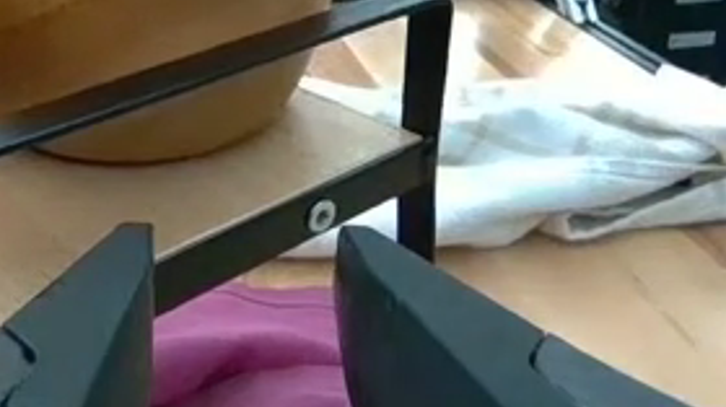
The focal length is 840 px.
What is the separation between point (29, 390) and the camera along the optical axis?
0.201 feet

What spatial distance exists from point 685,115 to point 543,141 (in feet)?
0.217

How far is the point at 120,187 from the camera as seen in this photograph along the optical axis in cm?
15.5

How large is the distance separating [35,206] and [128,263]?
6.5cm

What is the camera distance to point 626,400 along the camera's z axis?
0.230 feet

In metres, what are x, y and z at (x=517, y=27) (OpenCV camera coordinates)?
(0.118, -0.141, 0.693)

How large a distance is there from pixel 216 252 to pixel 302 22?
48mm

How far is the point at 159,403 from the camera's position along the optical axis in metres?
0.298

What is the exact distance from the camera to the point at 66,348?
0.068 meters

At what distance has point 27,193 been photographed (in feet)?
0.483

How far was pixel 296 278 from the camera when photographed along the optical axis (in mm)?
388

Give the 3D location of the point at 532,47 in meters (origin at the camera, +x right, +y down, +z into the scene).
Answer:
(0.122, -0.116, 0.652)

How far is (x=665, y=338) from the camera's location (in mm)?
367

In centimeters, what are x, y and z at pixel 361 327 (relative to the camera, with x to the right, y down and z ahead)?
(-0.1, 1.3, 9.6)

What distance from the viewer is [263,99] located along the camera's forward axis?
0.559 feet

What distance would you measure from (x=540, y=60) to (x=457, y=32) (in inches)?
3.06
